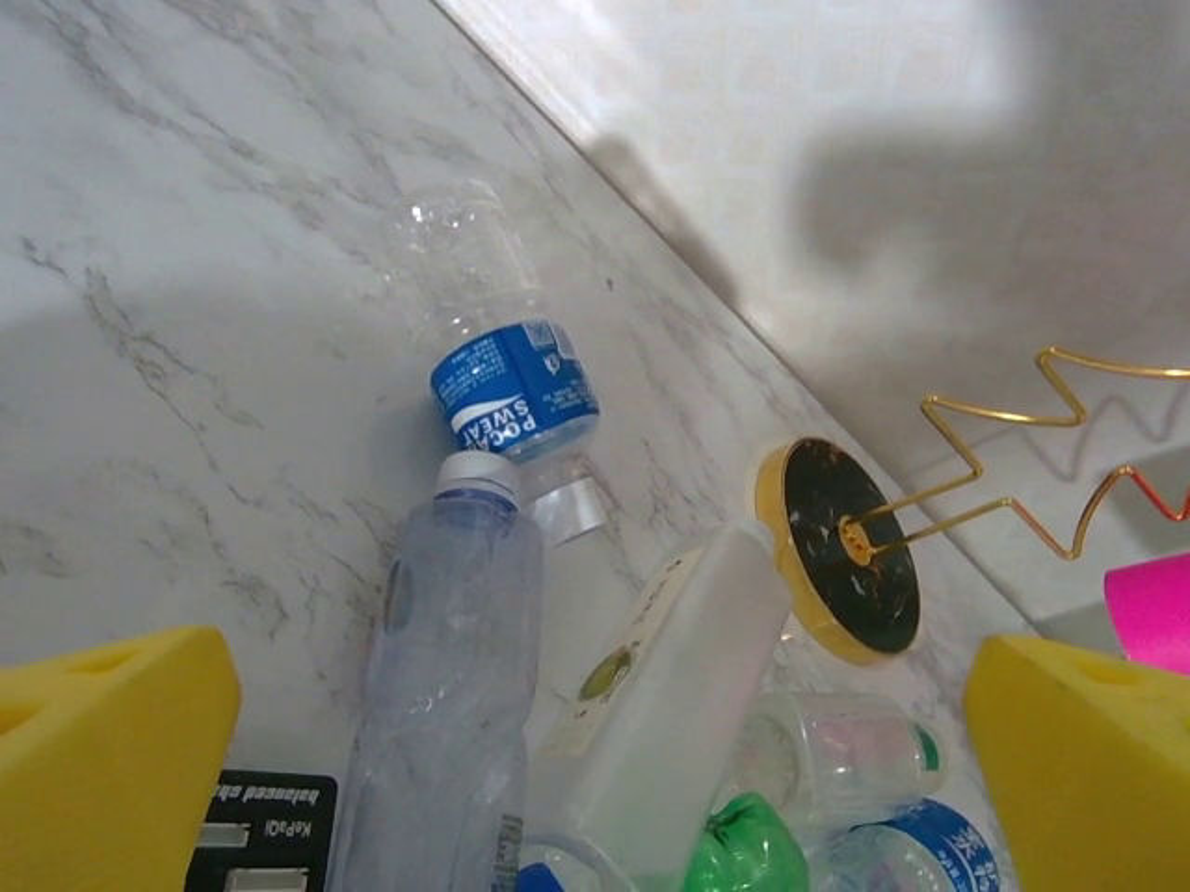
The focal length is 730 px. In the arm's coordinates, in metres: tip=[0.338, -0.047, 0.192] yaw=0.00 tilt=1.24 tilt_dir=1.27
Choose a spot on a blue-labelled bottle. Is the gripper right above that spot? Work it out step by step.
Blue-labelled bottle: pixel (502, 381)
Where the gripper would land: (192, 809)
Gap right in the picture ≈ 0.053 m
Gap up in the picture ≈ 0.154 m
Picture right, in the arm's axes = (cos(yaw), sin(yaw)) = (cos(0.00), sin(0.00)) = (1.000, 0.000)
Picture up, in the arm's axes = (-sin(yaw), cos(yaw)) = (0.000, 1.000)
Move = gap right · picture right + gap up · picture up = 0.053 · (1.000, 0.000) + 0.154 · (0.000, 1.000) = (0.053, 0.154) m
Target = tip + move = (0.338, -0.047) + (0.053, 0.154) = (0.391, 0.107) m
Distance to move = √(0.053² + 0.154²) = 0.163 m
Lined up (within 0.02 m)? 0.163 ≥ 0.02, so no
